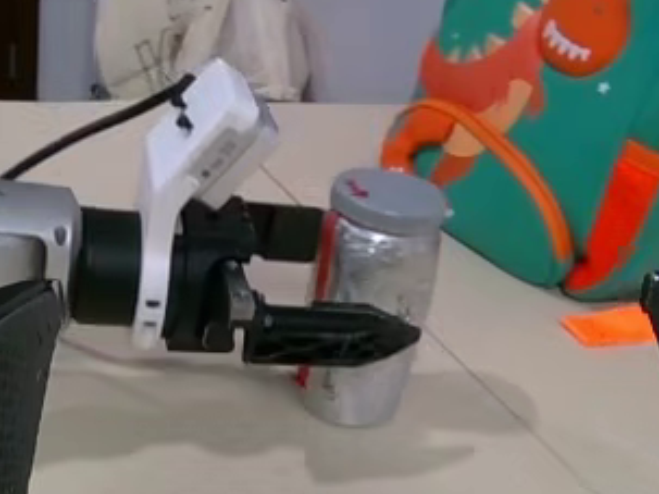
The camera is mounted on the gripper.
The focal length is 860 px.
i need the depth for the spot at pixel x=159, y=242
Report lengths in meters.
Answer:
0.310
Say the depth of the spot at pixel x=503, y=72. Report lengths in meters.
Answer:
0.537
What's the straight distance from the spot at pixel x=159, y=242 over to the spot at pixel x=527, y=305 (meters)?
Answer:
0.270
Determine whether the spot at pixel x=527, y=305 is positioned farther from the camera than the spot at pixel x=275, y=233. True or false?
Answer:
True.
